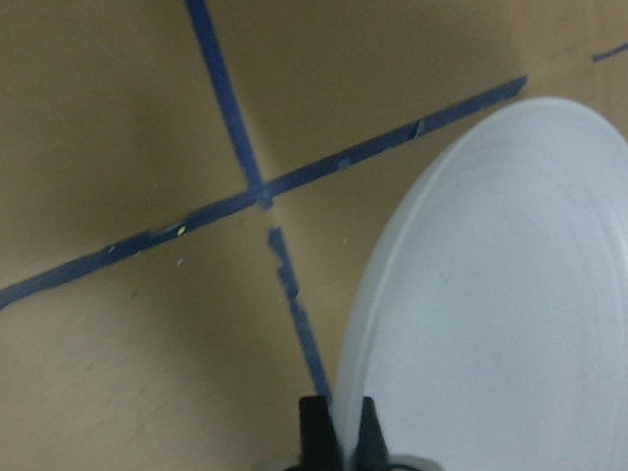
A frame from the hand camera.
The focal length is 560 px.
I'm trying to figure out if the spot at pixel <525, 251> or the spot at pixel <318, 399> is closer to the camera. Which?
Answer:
the spot at pixel <318, 399>
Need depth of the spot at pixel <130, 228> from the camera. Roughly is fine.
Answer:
30 centimeters
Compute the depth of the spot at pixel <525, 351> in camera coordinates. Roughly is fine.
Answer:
23 centimeters
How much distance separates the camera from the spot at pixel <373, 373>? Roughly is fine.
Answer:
18 centimeters
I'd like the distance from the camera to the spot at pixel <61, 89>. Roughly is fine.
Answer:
27 centimeters
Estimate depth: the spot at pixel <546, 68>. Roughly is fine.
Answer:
36 centimeters
